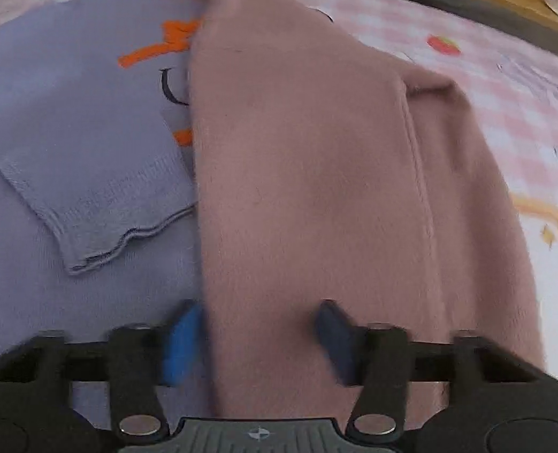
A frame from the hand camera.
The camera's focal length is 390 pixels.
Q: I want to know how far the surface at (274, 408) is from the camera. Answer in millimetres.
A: Roughly 143 millimetres from the viewpoint.
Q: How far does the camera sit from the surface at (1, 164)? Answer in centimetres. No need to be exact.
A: Close to 21 centimetres.
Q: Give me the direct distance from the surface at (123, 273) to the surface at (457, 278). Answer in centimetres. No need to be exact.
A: ~16 centimetres
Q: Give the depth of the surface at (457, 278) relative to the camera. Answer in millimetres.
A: Looks like 190 millimetres.
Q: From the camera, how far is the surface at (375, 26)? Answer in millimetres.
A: 360 millimetres or so.
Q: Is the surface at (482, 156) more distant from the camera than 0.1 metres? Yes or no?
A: yes
